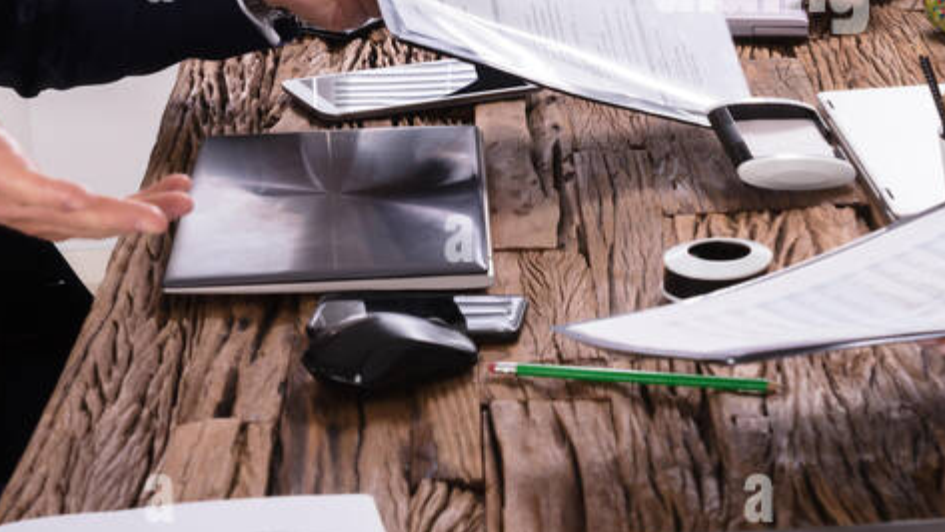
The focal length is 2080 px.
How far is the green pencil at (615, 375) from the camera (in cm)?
127.1
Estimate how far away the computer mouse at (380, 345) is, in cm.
126.9
